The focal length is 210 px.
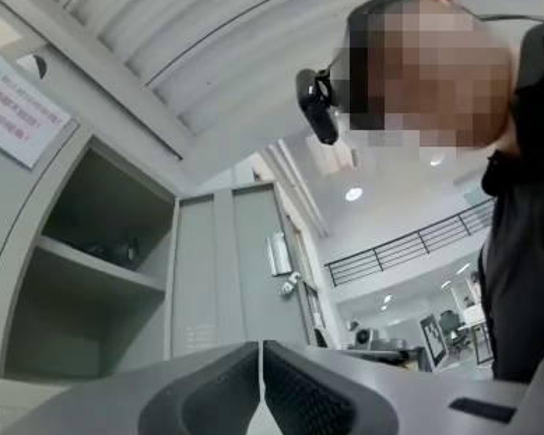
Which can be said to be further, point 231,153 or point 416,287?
point 416,287

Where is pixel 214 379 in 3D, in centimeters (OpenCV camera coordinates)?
(-2.1, 6.1, 6.4)

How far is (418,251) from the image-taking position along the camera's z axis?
5.555m

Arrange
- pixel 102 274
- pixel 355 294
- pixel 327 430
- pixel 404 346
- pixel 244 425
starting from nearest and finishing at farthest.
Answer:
pixel 327 430 → pixel 244 425 → pixel 404 346 → pixel 102 274 → pixel 355 294

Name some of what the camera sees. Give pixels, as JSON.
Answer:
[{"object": "printed notice", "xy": [4, 104]}]

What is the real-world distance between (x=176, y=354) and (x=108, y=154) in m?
0.417

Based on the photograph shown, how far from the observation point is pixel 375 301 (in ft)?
19.092

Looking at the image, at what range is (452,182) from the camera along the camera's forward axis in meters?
5.525

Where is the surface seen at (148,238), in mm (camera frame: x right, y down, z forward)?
(-359, 55, 558)

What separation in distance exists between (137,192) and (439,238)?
7.375m

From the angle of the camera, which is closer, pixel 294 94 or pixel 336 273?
pixel 294 94

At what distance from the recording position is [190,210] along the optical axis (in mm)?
501

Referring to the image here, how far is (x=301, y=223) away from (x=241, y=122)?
455.5 centimetres

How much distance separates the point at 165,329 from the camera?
1.043 ft

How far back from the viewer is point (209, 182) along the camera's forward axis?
168.9 centimetres

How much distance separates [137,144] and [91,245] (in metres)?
0.974

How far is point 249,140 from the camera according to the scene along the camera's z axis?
1340mm

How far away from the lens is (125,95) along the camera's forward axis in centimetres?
97.5
